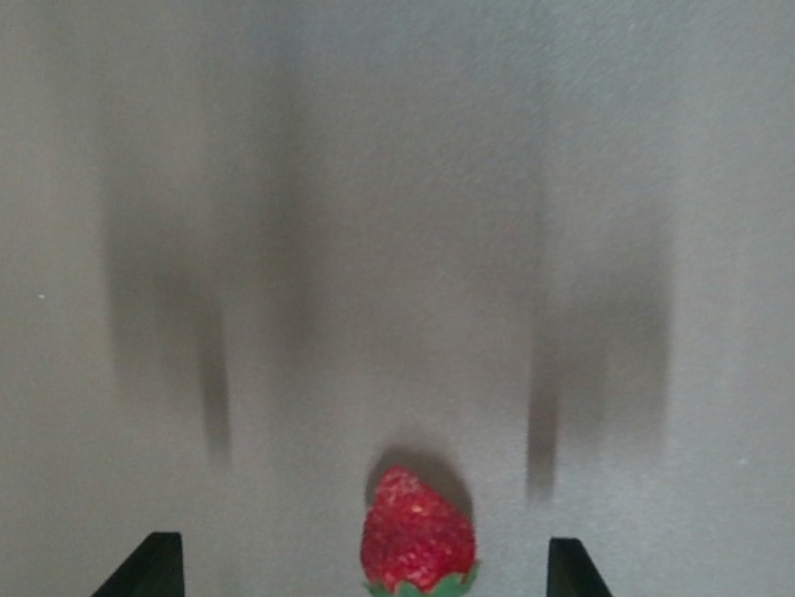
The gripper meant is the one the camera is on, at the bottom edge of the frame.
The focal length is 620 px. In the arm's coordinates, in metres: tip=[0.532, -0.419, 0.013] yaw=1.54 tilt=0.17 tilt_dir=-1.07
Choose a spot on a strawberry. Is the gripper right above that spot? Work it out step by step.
Strawberry: pixel (419, 538)
Going straight down, the gripper lands at: (366, 572)
Offset right in the image ~ 0.015 m
Offset up in the image ~ 0.012 m
Image right, in the arm's axes = (cos(yaw), sin(yaw)) = (cos(1.54), sin(1.54)) = (0.031, 1.000)
Image up, in the arm's axes = (-sin(yaw), cos(yaw)) = (-1.000, 0.031)
Move = offset right * image right + offset up * image up = 0.015 * (0.031, 1.000) + 0.012 * (-1.000, 0.031) = (-0.012, 0.015) m
New position = tip + move = (0.532, -0.419) + (-0.012, 0.015) = (0.520, -0.404) m
Length of the move = sqrt((-0.012)**2 + 0.015**2) = 0.019 m
Lined up (within 0.02 m)? 0.019 < 0.02, so yes
